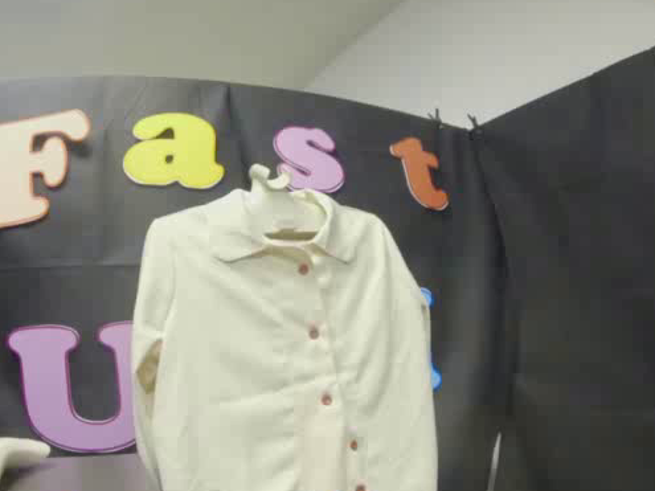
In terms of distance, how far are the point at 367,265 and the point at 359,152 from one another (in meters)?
0.741

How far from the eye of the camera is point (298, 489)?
44.7 centimetres

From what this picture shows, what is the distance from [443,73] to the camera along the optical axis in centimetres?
190.3

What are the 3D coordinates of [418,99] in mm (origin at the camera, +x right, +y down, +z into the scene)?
(494, -831, 2030)

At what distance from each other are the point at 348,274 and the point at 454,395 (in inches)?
28.66

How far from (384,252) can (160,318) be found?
1.191ft

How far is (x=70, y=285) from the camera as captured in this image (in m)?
0.755

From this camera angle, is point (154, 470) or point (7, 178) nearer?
point (154, 470)

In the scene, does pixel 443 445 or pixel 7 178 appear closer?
pixel 7 178

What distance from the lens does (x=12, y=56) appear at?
177.2cm

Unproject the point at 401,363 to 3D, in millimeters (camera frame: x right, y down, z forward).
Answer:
(114, 187, 604)

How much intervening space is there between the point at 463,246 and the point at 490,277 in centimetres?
13.4

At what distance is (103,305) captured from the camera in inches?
30.52

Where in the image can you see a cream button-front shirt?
(283, 389)

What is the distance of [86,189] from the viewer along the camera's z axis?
83.7cm

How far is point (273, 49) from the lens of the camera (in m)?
2.533

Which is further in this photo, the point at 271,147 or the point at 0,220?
the point at 271,147

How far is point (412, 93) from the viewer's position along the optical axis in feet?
6.802

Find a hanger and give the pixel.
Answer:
[283, 211]
